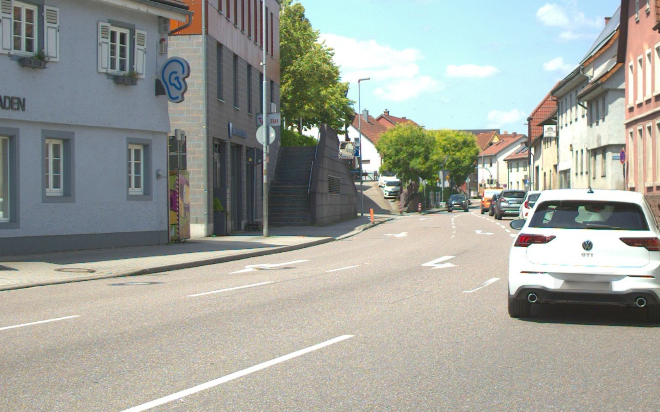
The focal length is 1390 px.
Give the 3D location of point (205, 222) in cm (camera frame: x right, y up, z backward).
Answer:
(-371, -50, -4145)

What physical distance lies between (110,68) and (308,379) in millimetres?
21289

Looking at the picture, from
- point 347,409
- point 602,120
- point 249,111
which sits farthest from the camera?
point 602,120

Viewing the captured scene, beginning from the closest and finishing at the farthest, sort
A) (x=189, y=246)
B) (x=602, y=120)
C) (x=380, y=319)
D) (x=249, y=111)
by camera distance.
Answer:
1. (x=380, y=319)
2. (x=189, y=246)
3. (x=249, y=111)
4. (x=602, y=120)

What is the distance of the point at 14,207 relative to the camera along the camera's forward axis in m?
28.5

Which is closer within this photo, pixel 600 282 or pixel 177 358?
pixel 177 358

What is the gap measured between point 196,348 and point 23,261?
48.1ft

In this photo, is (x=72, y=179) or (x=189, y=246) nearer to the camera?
(x=72, y=179)

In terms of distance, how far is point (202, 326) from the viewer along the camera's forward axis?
14.7m

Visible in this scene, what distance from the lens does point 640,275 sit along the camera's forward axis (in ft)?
47.3

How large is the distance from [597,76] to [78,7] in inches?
1736

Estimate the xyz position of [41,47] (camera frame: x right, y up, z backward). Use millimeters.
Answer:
(-6048, 3312, -29181)

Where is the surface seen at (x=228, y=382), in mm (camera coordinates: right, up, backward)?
(-777, -1345, -10659)

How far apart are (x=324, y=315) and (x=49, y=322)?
10.3ft

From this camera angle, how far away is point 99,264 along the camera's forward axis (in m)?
26.7

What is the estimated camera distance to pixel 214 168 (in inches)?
1633

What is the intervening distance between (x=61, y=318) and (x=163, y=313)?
1202 mm

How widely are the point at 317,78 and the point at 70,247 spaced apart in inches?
1432

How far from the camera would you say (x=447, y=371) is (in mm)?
11478

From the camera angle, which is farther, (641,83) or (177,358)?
(641,83)

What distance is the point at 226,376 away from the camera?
36.2 ft

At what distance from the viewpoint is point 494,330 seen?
14573mm

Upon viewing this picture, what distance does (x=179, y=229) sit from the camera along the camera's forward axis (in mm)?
34485
